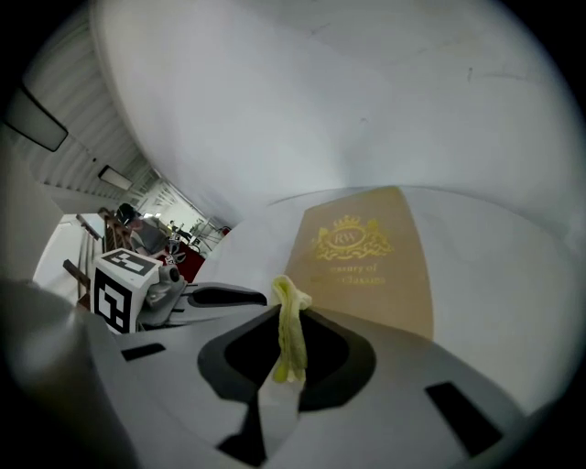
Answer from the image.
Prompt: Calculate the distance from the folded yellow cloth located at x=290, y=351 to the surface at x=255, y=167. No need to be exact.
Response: approx 0.46 meters

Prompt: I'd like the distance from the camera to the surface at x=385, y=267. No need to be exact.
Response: I'd estimate 0.11 meters.

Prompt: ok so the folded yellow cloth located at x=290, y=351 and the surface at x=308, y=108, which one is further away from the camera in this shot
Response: The surface at x=308, y=108 is more distant.

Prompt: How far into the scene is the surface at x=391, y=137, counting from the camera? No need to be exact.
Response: The depth is 0.15 meters.

